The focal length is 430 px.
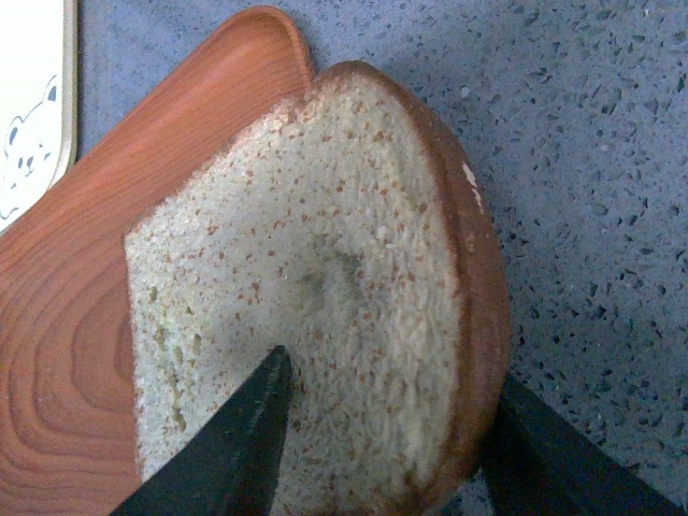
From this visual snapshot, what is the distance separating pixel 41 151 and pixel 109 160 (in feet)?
0.353

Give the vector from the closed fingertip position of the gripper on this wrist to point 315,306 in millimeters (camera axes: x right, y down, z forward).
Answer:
(-14, -13, -3)

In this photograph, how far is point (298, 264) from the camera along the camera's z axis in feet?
0.336

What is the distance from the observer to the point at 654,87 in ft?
0.316

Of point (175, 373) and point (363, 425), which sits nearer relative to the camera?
point (363, 425)

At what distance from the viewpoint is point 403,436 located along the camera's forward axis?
0.252ft

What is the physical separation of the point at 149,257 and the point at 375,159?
0.104 m

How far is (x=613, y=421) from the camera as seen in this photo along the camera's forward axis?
0.092 meters

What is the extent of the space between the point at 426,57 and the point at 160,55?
15.6cm

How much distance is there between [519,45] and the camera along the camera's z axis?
11.5 cm

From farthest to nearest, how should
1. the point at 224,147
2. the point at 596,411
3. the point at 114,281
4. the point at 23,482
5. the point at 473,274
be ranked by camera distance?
1. the point at 23,482
2. the point at 114,281
3. the point at 224,147
4. the point at 596,411
5. the point at 473,274

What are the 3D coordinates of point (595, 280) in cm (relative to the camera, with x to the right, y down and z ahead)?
(5.7, 0.4, 9.7)

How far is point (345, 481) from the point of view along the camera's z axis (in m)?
0.086

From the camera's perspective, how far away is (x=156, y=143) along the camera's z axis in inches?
7.98

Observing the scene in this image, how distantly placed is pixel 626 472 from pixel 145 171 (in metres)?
0.211

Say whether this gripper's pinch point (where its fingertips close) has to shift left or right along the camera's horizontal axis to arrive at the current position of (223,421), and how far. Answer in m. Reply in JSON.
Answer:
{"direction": "left", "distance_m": 0.029}

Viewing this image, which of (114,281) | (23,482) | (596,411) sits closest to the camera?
(596,411)

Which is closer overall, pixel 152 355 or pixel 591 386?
pixel 591 386

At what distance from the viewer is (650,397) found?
89 millimetres

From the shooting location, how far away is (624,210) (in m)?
0.096

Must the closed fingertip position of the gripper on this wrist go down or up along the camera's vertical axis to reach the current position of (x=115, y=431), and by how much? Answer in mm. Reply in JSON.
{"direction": "down", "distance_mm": 54}

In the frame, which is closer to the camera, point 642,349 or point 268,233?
point 642,349

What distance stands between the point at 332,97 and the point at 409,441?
7.6 cm

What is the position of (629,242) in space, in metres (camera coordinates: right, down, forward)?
(0.064, -0.005, 0.095)

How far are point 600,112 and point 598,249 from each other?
0.034m

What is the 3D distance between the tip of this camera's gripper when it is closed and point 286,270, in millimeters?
31

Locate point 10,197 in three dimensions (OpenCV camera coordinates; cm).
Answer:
(-24.1, -4.7, 30.5)
